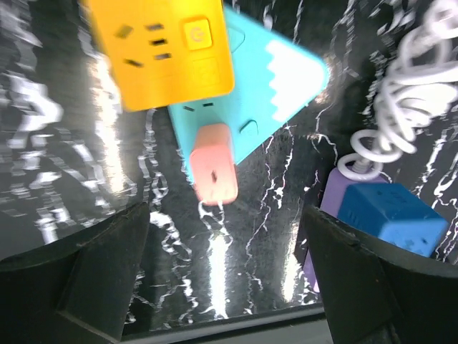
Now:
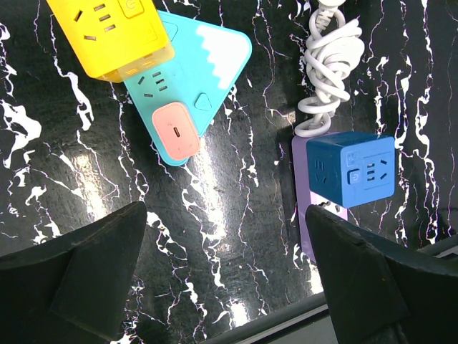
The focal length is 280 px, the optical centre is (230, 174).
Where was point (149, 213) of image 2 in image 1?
[161, 215]
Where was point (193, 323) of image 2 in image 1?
[182, 311]
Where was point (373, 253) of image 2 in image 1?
on the gripper
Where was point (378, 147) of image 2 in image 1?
[425, 227]
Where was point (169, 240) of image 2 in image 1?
[176, 242]
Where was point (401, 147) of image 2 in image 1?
[440, 195]
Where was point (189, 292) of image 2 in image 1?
[185, 287]
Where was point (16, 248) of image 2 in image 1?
[20, 225]
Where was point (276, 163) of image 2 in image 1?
[306, 189]
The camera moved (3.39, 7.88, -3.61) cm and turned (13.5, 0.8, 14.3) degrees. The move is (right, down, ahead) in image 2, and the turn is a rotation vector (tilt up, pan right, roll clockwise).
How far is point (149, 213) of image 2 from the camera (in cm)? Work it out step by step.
In image 1: (161, 215)
Lens distortion: small
With the camera's turn undone = (161, 215) rotated by (-13.5, -0.8, -14.3) degrees = (174, 304)
Shift in y = 304 − 213 = 91 px
Pixels from centre = 304 − 174 = 130 px
Depth = (focal length × move down − pixels from centre × move ahead) ÷ shift = (280 × 7.88 − 130 × (-3.61)) ÷ 91 = (2206.4 − (-469.3)) ÷ 91 = 2675.7 ÷ 91 = 29.4 cm
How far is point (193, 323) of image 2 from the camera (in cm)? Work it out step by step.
In image 1: (182, 311)
Lens distortion: small
With the camera's turn undone = (182, 311) rotated by (-13.5, -0.8, -14.3) degrees = (220, 415)
Shift in y = 415 − 323 = 92 px
Pixels from centre = 415 − 174 = 241 px
Depth = (focal length × move down − pixels from centre × move ahead) ÷ shift = (280 × 7.88 − 241 × (-3.61)) ÷ 92 = (2206.4 − (-870.01)) ÷ 92 = 3076.41 ÷ 92 = 33.4 cm
